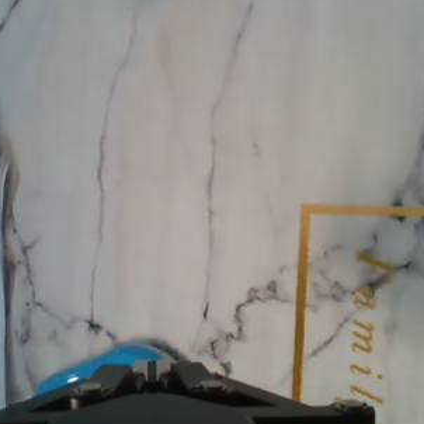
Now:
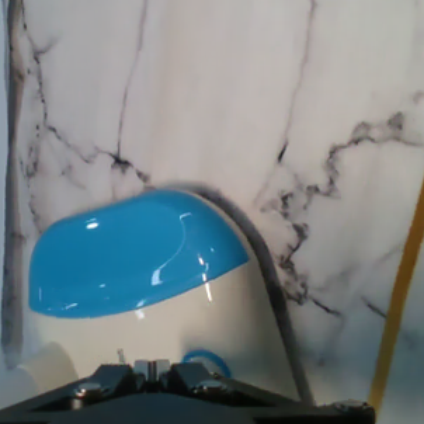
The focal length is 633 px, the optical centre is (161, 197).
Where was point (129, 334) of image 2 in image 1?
out of view
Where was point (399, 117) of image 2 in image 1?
[273, 283]
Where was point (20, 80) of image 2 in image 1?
[12, 269]
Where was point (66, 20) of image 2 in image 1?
[45, 225]
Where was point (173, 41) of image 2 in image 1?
[123, 238]
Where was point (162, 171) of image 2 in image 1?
[125, 331]
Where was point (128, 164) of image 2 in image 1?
[100, 327]
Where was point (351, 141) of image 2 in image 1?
[247, 300]
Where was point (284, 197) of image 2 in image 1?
[211, 343]
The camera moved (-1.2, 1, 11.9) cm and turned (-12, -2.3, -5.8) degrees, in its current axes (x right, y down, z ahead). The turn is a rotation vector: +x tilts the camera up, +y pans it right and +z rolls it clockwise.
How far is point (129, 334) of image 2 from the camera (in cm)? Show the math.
Same point in image 1: out of view, so can't triangulate
Depth by eye ~ 30.2 cm
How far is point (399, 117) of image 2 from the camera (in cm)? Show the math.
Same point in image 1: (273, 283)
Lens distortion: small
Corrected for the turn = (273, 283) rotated by (12, 2.3, 5.8) degrees = (296, 162)
Parallax in x = 296 - 399 = -103 px
Pixels from centre = 296 - 161 = 135 px
Depth = (focal length * move right - pixels from centre * move ahead) / parallax = (633 * (-1.2) - 135 * 11.9) / (-103) = (-759.6 - 1606.5) / (-103) = -2366.1 / (-103) = 23.0 cm
